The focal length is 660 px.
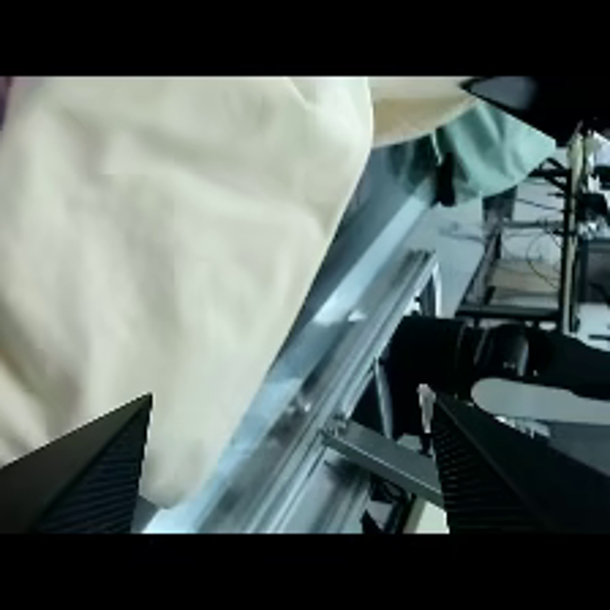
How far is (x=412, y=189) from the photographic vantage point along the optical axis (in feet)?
2.57

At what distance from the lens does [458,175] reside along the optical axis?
857mm

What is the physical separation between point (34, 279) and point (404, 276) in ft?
1.91

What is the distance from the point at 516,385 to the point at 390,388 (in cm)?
13.5

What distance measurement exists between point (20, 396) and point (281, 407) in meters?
0.27

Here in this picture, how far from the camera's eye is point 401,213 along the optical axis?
74.9 centimetres

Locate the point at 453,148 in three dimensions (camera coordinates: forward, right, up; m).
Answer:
(0.829, 0.214, 0.212)

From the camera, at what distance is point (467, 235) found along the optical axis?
107.6 centimetres

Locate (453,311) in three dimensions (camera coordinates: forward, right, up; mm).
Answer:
(1049, 271, 6)

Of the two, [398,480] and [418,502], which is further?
[418,502]

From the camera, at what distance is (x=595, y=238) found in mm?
2893

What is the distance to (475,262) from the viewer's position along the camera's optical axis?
115.7cm

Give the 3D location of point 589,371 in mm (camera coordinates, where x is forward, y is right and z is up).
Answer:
(576, 269, -50)

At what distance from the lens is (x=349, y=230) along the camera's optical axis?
2.146ft

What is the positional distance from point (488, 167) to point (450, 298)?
0.24 m

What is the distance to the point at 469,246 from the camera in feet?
3.61

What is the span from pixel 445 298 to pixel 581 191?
2077 mm

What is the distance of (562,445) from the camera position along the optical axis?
1.64 meters

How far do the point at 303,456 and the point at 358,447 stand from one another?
1.89 inches

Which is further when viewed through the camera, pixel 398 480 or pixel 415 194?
pixel 415 194
